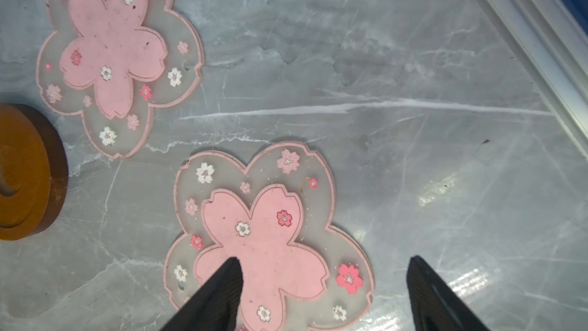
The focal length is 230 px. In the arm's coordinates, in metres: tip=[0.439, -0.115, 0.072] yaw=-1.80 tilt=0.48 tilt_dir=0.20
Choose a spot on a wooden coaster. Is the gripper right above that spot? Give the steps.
Wooden coaster: at (47, 174)
Spot straight below the gripper: (340, 216)
Offset right in the image ≈ -0.233 m
Offset up in the image ≈ 0.020 m
Image right, in the arm's axes = (cos(yaw), sin(yaw)) = (cos(-1.80), sin(-1.80)) = (-0.227, -0.974)
Image up, in the arm's axes = (-sin(yaw), cos(yaw)) = (0.974, -0.227)
Move = offset right · image right + offset up · image up = -0.233 · (-0.227, -0.974) + 0.020 · (0.974, -0.227) = (0.072, 0.222) m
Goal = tip + move = (0.439, -0.115) + (0.072, 0.222) = (0.511, 0.107) m
Length of the move = √(0.072² + 0.222²) = 0.233 m
Lined up (within 0.02 m)? 0.233 ≥ 0.02, so no
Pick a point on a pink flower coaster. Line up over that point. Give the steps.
Pink flower coaster: at (261, 221)
Spot straight below the gripper: (340, 216)
Offset right in the image ≈ -0.055 m
Offset up in the image ≈ -0.007 m
Image right, in the arm's axes = (cos(yaw), sin(yaw)) = (cos(-1.80), sin(-1.80)) = (-0.227, -0.974)
Image up, in the arm's axes = (-sin(yaw), cos(yaw)) = (0.974, -0.227)
Move = offset right · image right + offset up · image up = -0.055 · (-0.227, -0.974) + (-0.007) · (0.974, -0.227) = (0.006, 0.055) m
Goal = tip + move = (0.439, -0.115) + (0.006, 0.055) = (0.445, -0.060) m
Length of the move = √(0.006² + 0.055²) = 0.055 m
Already lined up (within 0.02 m)? 0.055 ≥ 0.02, so no
